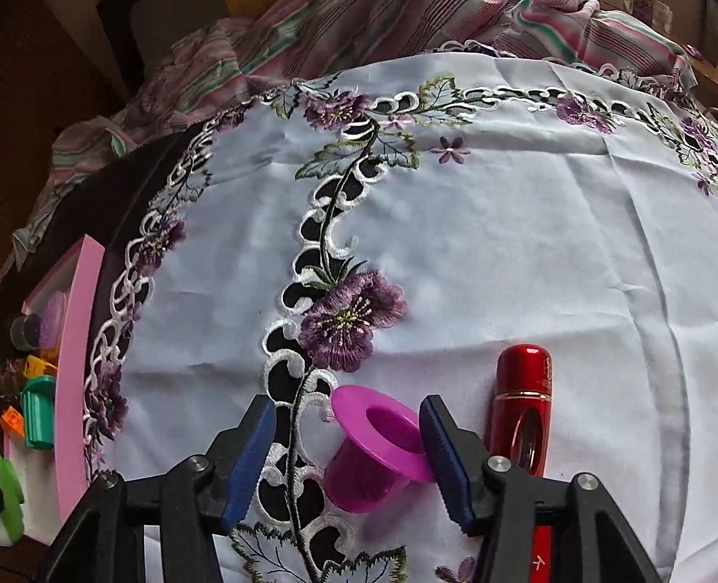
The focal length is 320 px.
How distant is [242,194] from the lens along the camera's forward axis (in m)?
0.24

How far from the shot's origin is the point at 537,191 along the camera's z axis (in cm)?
18.4

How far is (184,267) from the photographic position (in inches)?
8.55

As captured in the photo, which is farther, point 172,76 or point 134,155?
point 172,76

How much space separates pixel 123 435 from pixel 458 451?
8.38 inches

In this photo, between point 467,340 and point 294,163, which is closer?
point 467,340

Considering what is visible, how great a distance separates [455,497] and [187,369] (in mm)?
170

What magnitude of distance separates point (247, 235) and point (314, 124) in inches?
5.16

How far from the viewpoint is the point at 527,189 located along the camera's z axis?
0.19 metres

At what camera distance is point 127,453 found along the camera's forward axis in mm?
153

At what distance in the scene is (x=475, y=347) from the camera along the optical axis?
149mm

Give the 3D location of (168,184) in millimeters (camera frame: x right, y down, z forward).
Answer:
(-200, -119, 285)

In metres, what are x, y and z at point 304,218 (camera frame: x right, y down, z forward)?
(-0.037, -0.050, 0.212)

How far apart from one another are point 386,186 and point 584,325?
152mm

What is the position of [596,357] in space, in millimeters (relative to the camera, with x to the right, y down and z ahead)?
(124, 31, 130)

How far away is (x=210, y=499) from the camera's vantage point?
0.192 feet

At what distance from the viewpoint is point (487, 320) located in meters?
0.15

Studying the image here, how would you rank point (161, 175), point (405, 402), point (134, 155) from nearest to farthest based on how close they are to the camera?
point (405, 402), point (161, 175), point (134, 155)

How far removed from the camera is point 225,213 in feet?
0.77

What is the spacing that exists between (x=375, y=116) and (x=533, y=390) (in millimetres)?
246

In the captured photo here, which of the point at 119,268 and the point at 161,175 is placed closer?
the point at 119,268

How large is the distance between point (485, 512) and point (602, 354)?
0.12 meters

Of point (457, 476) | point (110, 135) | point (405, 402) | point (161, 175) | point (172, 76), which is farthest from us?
point (172, 76)
